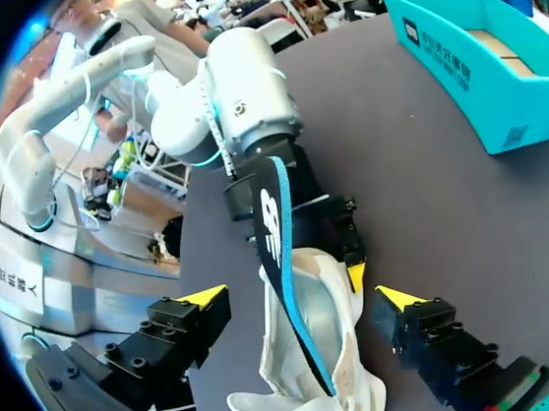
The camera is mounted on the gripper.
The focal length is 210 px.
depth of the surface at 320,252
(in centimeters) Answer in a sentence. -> The distance between the lens and the surface at 320,252 is 19.0 cm.
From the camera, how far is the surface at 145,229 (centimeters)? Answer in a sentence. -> Along the camera's viewing axis, the surface at 145,229 is 193.7 cm out.
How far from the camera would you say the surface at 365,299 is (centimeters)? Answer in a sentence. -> From the viewpoint of this photo, the surface at 365,299 is 21.4 cm away.
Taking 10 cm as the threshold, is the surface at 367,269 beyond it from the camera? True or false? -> true
